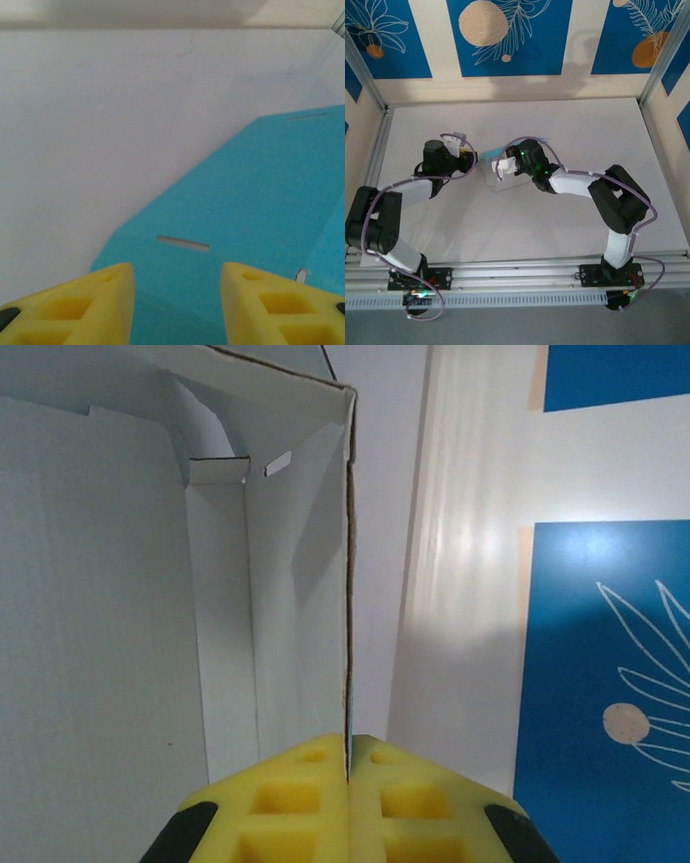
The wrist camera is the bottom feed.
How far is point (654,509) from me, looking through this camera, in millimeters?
Roughly 396 mm.
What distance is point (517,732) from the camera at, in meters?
It's about 0.416 m away.
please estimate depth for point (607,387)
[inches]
That's 17.0 in.
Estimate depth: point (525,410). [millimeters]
464 mm.
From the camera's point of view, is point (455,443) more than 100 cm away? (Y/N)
N
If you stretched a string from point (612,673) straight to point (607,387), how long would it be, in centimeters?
Around 28.9 cm, point to point.
